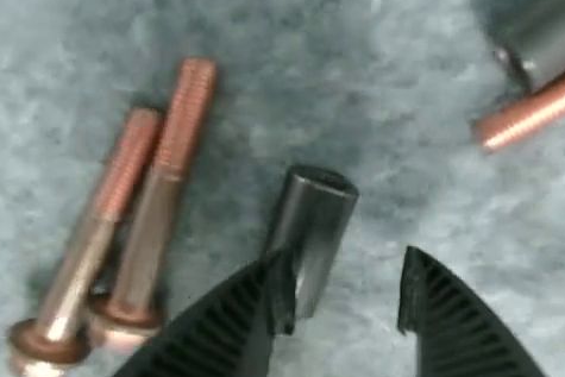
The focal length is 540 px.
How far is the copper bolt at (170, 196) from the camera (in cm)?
13.0
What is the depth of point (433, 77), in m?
0.126
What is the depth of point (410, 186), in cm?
13.0
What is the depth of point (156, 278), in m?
0.133
